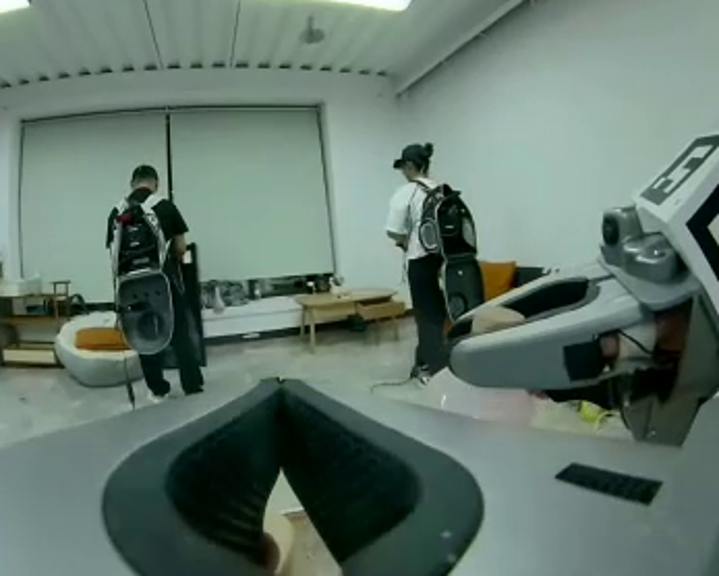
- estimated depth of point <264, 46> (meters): 2.4
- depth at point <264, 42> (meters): 2.4
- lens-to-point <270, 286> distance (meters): 3.5
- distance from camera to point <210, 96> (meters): 2.7
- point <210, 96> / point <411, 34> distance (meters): 2.3
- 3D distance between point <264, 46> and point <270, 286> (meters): 2.6
